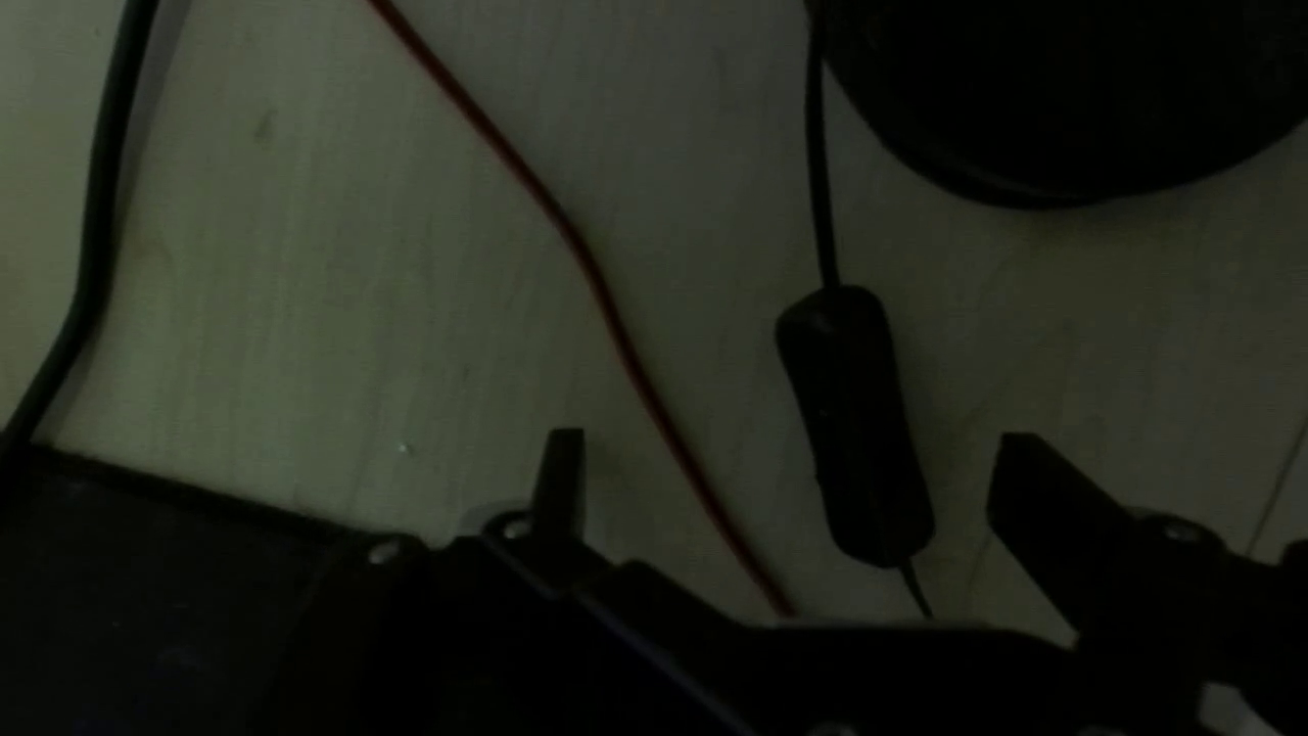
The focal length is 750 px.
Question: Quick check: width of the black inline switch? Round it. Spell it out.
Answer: two centimetres

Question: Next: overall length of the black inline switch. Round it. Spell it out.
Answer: six centimetres

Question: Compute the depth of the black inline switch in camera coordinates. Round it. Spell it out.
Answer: fourteen centimetres

